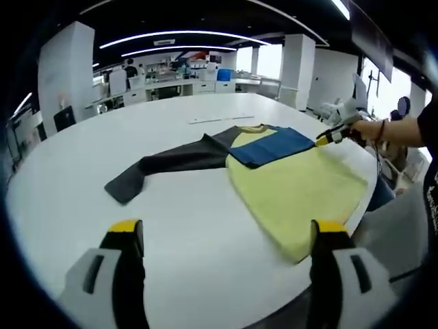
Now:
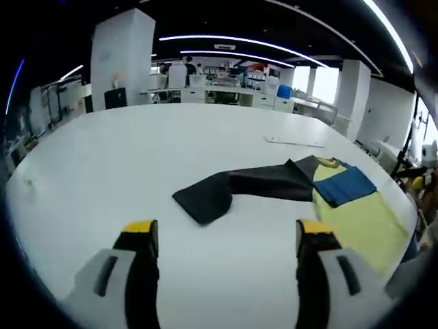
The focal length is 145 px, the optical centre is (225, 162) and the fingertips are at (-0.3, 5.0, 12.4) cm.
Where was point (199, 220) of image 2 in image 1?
[122, 201]
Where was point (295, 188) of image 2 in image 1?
[207, 158]
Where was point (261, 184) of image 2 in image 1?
[172, 161]
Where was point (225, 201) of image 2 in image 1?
[139, 182]
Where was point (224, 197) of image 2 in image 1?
[138, 179]
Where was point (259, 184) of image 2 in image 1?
[169, 161]
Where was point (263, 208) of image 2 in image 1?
[173, 181]
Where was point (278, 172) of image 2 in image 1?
[192, 148]
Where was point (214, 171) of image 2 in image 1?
[138, 159]
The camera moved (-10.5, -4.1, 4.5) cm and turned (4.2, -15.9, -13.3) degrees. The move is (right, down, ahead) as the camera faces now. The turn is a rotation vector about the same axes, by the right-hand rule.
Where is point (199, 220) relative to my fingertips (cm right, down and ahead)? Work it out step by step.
Same point in image 1: (122, 201)
Lens distortion: too large to triangulate
Depth ≈ 21.7 cm
Right of the camera ≈ -4.1 cm
Down from the camera ≈ 9.4 cm
Offset = (right, down, depth) − fingertips = (-4.1, 9.4, 21.7) − (-0.3, 5.0, 12.4) = (-3.8, 4.4, 9.3) cm
Between the fingers? no
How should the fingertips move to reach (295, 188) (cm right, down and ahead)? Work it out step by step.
Same point in image 1: (207, 158)
Lens distortion: too large to triangulate
Depth ≈ 29.2 cm
Right of the camera ≈ 15.5 cm
Down from the camera ≈ 5.9 cm
Offset = (right, down, depth) − fingertips = (15.5, 5.9, 29.2) − (-0.3, 5.0, 12.4) = (15.8, 0.9, 16.8) cm
Between the fingers? no
